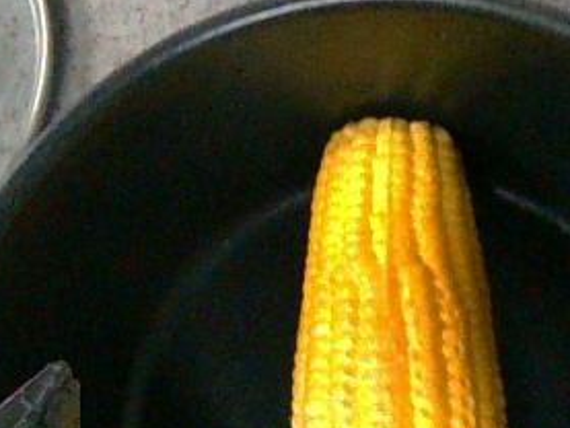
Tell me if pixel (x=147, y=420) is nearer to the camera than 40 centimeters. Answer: Yes
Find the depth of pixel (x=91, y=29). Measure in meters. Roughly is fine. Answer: 0.28 meters
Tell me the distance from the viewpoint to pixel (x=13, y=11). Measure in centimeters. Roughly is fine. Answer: 28 centimeters
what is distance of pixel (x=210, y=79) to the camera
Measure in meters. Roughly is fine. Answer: 0.17 meters
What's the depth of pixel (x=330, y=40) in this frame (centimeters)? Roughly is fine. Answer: 17 centimeters
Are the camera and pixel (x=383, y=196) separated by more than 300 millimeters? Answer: No
